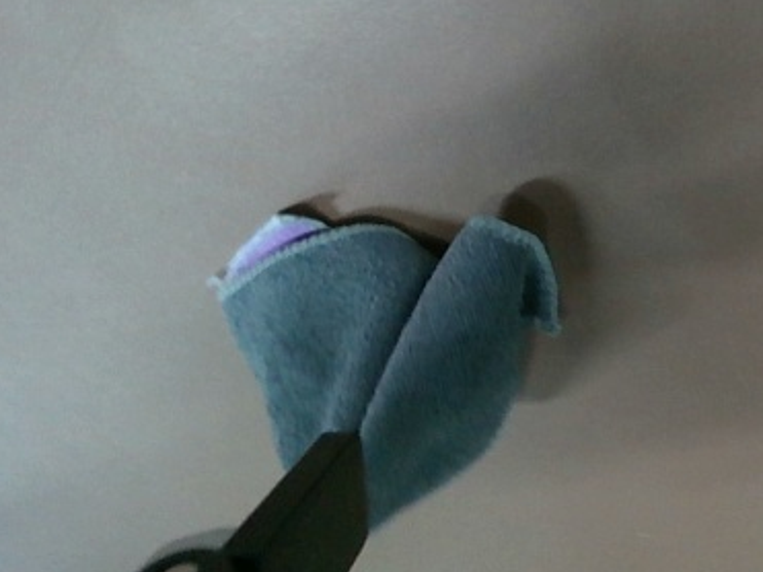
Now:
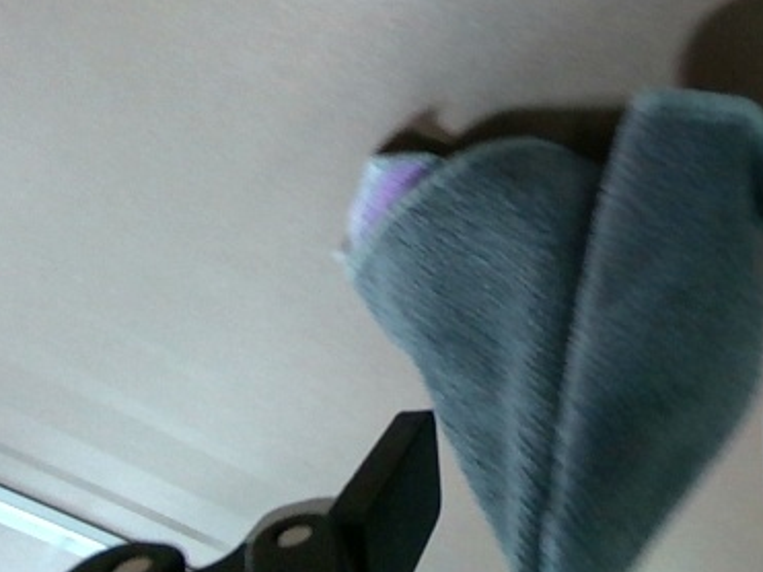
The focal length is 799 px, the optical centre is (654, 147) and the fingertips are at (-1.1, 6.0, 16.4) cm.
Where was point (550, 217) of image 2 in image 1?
[395, 279]
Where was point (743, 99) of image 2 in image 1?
[533, 235]
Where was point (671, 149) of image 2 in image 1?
[483, 252]
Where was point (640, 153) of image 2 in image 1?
[464, 250]
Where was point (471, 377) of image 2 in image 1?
[308, 376]
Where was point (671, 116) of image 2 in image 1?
[488, 233]
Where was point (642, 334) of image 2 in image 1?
[438, 359]
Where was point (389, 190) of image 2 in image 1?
[277, 240]
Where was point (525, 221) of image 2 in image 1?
[378, 278]
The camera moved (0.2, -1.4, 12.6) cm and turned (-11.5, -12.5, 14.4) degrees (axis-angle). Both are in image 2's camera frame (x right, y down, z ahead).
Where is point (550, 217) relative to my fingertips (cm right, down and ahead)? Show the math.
In image 1: (395, 279)
Lens distortion: small
With the camera's turn undone = (395, 279) rotated by (11.5, 12.5, -14.4) degrees = (598, 152)
Disparity in y = 152 - 217 = -65 px
Pixels from centre = 152 - 147 = 5 px
Depth = (focal length * move down - pixels from centre * move ahead) / disparity = (799 * (-1.4) - 5 * 12.6) / (-65) = (-1118.6 - 63) / (-65) = -1181.6 / (-65) = 18.2 cm
Right of the camera = (x - centre x) * depth / focal length = (550 - 654) * 18.2 / 799 = -2.4 cm
Down from the camera = (y - centre y) * depth / focal length = (217 - 147) * 18.2 / 799 = 1.6 cm
Offset = (right, down, depth) - fingertips = (-2.4, 1.6, 18.2) - (-1.1, 6.0, 16.4) = (-1.3, -4.4, 1.8) cm
Between the fingers? no
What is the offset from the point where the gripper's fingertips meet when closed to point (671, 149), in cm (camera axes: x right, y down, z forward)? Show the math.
In image 1: (483, 252)
Lens distortion: too large to triangulate
Estimated depth ~ 16.8 cm
Right of the camera = (x - centre x) * depth / focal length = (671 - 654) * 16.8 / 799 = 0.4 cm
Down from the camera = (y - centre y) * depth / focal length = (149 - 147) * 16.8 / 799 = 0.0 cm
Offset = (right, down, depth) - fingertips = (0.4, 0.0, 16.8) - (-1.1, 6.0, 16.4) = (1.5, -6.0, 0.4) cm
Between the fingers? no
